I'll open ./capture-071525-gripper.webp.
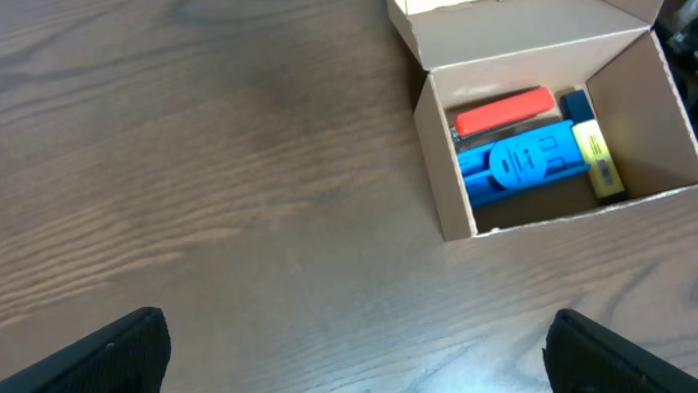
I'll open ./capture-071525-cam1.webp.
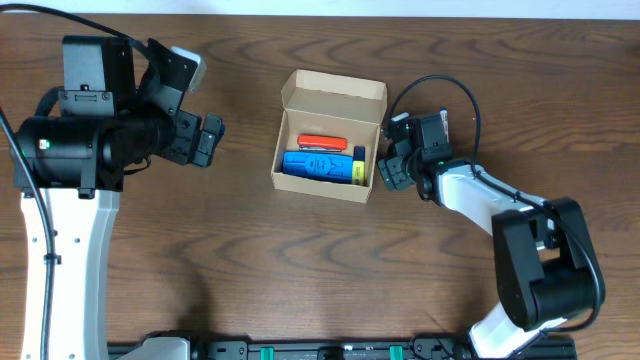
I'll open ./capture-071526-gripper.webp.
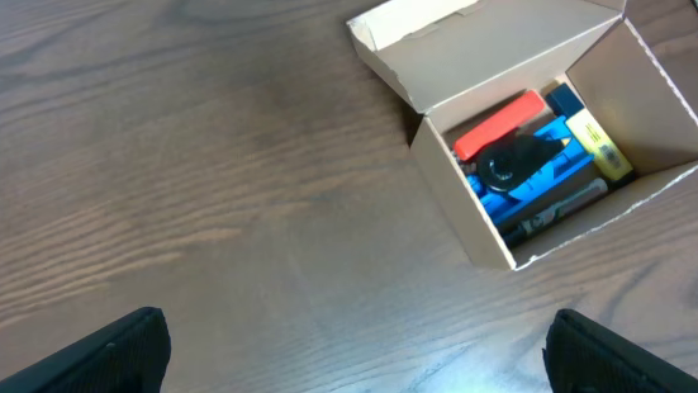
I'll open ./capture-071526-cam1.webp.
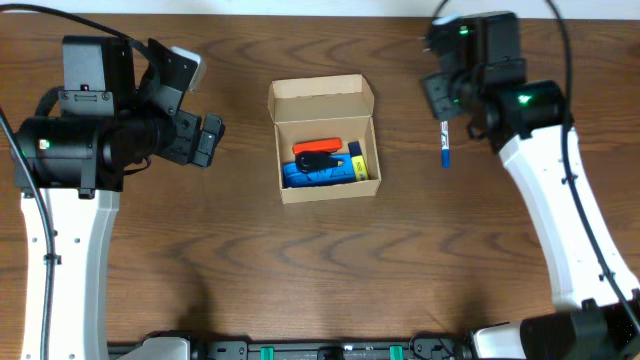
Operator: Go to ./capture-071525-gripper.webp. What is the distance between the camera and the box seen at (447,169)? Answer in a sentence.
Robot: From where the picture was taken, the box seen at (447,169) is about 13.1 in away.
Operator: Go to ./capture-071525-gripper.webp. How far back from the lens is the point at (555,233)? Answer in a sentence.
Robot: The point at (555,233) is at a depth of 15.8 in.
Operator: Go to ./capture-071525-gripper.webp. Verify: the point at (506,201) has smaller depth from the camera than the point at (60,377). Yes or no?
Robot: No.
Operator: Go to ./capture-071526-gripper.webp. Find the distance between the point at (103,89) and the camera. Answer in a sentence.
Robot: Measured from the camera, the point at (103,89) is 17.1 in away.
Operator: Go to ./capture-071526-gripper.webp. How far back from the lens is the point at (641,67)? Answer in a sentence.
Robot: The distance between the lens and the point at (641,67) is 13.2 in.
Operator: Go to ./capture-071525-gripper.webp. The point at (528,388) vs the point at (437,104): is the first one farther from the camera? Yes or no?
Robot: Yes.
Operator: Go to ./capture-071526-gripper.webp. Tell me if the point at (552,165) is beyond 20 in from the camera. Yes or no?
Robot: No.
